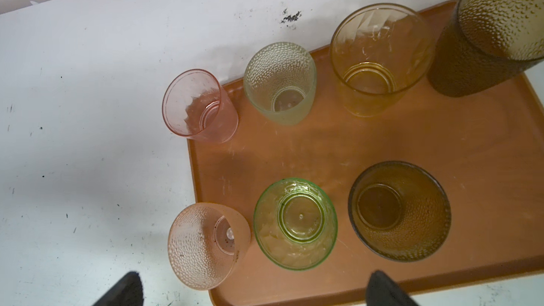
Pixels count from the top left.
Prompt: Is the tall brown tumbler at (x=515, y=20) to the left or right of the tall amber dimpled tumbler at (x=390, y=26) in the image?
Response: Right.

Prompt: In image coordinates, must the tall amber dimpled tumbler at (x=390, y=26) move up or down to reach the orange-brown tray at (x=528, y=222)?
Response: Down.

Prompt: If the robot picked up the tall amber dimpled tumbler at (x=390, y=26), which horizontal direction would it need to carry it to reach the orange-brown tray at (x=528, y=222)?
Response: Right.

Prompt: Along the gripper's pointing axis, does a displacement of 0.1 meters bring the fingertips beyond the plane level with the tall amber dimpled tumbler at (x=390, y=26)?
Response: Nope.

